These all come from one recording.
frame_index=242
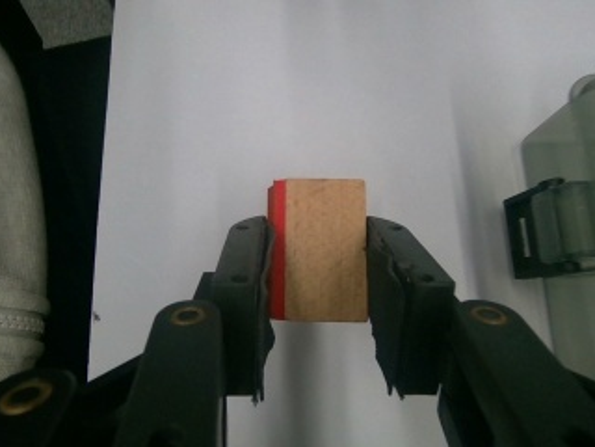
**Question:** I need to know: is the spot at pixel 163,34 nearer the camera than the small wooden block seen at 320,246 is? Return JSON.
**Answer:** {"result": false}

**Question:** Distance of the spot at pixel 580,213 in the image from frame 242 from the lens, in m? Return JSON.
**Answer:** {"result_m": 0.108}

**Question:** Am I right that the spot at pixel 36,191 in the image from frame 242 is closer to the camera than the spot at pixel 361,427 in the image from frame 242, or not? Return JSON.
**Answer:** {"result": false}

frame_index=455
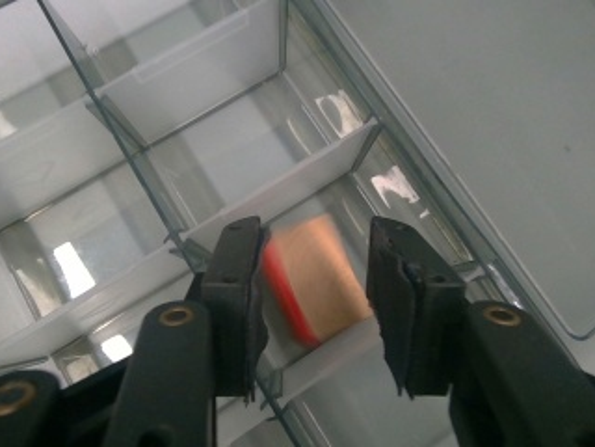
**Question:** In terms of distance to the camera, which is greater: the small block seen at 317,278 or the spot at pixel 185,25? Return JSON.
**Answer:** {"result": "spot at pixel 185,25"}

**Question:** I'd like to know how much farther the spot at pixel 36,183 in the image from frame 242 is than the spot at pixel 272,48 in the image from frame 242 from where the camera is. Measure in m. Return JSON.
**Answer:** {"result_m": 0.049}

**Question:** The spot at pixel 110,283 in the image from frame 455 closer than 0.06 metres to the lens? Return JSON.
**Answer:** {"result": false}

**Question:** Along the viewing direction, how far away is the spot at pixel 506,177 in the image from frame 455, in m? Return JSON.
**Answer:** {"result_m": 0.152}

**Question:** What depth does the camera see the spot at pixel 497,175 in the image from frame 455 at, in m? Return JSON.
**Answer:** {"result_m": 0.151}

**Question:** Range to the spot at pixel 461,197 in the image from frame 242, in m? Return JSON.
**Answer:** {"result_m": 0.143}

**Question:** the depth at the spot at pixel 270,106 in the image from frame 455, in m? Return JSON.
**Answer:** {"result_m": 0.155}

